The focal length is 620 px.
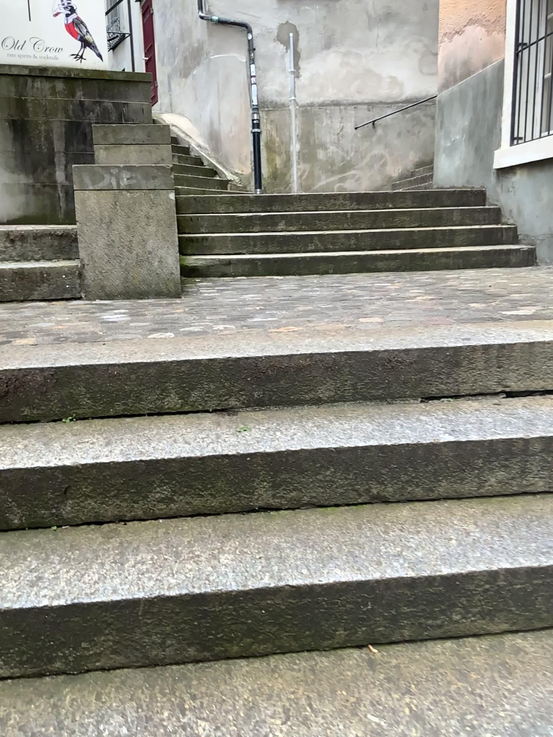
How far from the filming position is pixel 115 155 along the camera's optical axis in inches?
130

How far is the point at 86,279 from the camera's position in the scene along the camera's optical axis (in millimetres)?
3123

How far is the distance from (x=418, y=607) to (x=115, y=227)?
2.43 meters

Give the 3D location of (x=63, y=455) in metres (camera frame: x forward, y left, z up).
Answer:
(1.53, 0.53, -0.23)

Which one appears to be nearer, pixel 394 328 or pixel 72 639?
pixel 72 639

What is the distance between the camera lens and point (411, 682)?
1213 mm

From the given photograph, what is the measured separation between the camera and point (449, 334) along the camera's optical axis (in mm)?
1973

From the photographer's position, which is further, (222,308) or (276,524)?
(222,308)

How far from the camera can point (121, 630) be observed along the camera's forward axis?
125 cm

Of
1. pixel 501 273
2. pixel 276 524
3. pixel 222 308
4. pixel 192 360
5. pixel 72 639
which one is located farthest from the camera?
pixel 501 273

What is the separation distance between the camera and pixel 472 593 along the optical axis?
1314 millimetres

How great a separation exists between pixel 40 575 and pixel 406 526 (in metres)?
0.83

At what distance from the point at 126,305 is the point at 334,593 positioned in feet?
6.16

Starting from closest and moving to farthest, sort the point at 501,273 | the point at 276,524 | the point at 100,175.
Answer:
1. the point at 276,524
2. the point at 100,175
3. the point at 501,273

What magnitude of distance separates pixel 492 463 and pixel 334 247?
3.35 metres

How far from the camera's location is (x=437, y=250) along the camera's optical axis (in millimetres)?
4555

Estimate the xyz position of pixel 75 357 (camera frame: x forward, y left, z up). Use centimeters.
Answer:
(178, 58, 1)

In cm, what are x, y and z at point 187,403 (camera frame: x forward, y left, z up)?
(179, 26, -12)

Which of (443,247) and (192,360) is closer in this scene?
(192,360)

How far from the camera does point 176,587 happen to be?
1.27 m

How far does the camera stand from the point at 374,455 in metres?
1.55

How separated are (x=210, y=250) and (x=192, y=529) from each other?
3566 mm

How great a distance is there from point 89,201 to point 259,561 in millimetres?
2304
